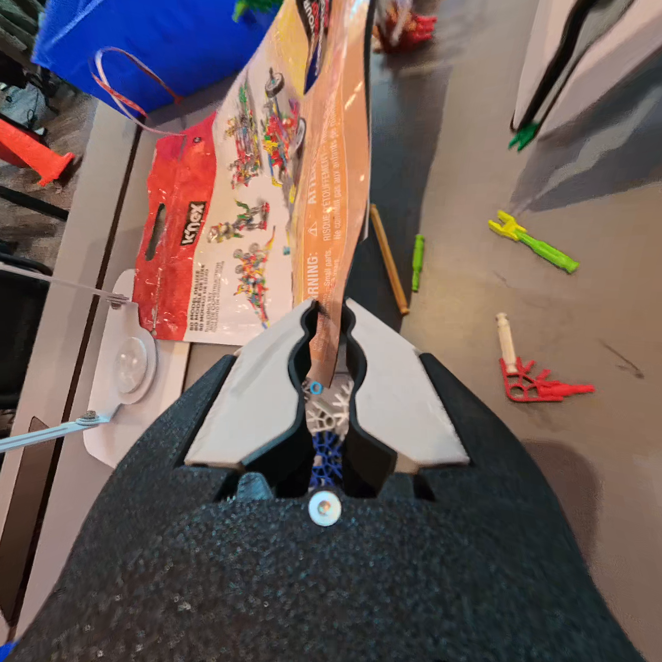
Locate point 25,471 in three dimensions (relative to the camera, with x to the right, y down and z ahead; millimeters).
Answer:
(-445, 205, 405)

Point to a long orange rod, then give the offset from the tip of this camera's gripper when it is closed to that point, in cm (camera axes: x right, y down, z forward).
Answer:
(389, 258), offset (4.0, -3.4, 3.9)

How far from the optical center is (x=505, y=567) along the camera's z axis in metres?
0.044

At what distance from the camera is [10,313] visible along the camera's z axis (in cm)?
99.5

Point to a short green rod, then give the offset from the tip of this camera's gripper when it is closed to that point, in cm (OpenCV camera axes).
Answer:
(416,262), offset (5.6, -3.0, 3.1)

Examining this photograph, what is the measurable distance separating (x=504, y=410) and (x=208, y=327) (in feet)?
0.799

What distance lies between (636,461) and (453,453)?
13.3cm

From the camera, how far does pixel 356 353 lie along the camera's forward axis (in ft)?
0.330

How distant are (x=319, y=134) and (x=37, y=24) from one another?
408.6cm

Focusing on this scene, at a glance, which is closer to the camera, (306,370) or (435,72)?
(306,370)

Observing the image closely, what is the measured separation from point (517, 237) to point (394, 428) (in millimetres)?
149

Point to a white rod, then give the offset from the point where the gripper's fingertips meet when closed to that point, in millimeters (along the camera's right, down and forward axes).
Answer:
[507, 343], offset (97, 23, 1)

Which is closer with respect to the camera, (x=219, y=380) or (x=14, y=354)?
(x=219, y=380)

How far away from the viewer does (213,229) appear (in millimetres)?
279

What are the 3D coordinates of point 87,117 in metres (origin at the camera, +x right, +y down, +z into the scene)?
(-2.082, -1.826, 2.374)

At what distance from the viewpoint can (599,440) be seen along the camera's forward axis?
135mm

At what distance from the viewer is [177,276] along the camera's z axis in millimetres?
292

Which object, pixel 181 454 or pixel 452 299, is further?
pixel 452 299

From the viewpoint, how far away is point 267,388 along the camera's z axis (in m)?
0.082

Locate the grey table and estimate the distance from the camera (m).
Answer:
(466, 357), 0.166 m

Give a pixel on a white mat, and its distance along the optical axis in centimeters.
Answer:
(118, 404), 30.9 centimeters

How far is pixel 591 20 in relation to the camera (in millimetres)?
147

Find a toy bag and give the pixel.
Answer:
(286, 200)
